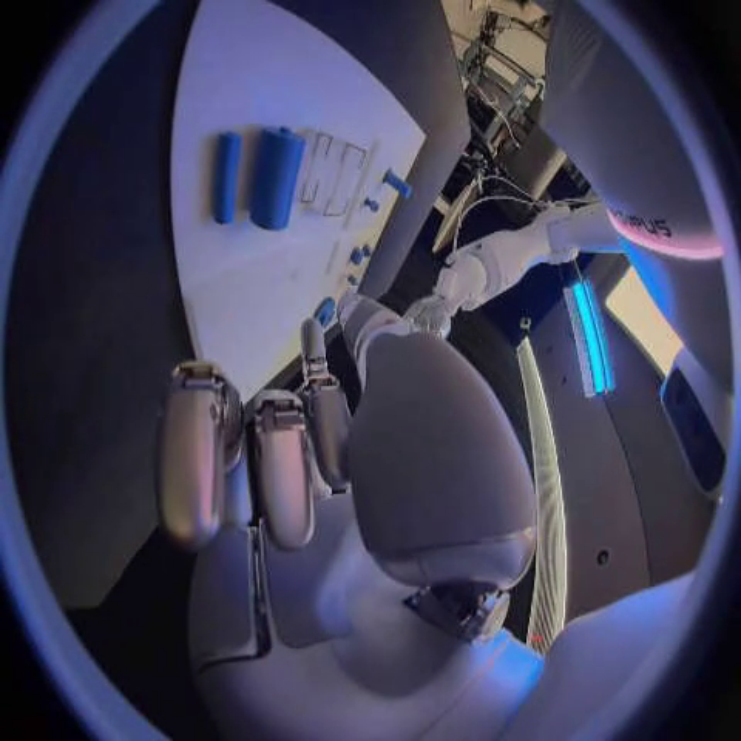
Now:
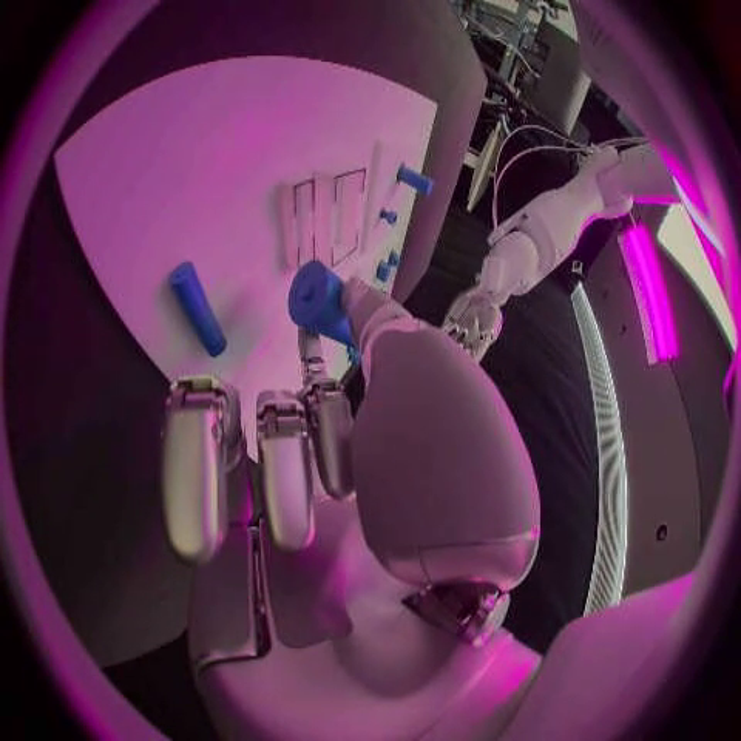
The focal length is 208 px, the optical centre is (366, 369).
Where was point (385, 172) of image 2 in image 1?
[376, 167]
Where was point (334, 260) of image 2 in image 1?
[326, 211]
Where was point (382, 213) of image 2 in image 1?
[367, 201]
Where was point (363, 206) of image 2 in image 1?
[356, 183]
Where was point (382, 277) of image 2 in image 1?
[355, 260]
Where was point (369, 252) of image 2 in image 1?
[349, 232]
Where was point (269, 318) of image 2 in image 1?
[263, 235]
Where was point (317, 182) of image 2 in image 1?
[333, 140]
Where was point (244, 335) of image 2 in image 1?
[240, 236]
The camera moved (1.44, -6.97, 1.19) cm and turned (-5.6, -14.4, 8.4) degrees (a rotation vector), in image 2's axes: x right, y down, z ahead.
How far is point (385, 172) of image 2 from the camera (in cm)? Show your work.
Match in image 1: (376, 167)
Lens distortion: small
Without the rotation = (376, 167) rotated by (5.6, 14.4, -8.4) degrees = (398, 113)
Parallax in y = 113 - 172 = -59 px
Pixels from centre = 113 - 369 = -256 px
Depth = (focal length · move down - pixels from centre · move ahead) / parallax = (208 · (-6.97) - (-256) · 1.19) / (-59) = (-1449.76 - (-304.64)) / (-59) = -1145.12 / (-59) = 19.4 cm
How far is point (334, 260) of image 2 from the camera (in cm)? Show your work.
Match in image 1: (326, 211)
Lens distortion: too large to triangulate
Estimated depth ≈ 17.8 cm
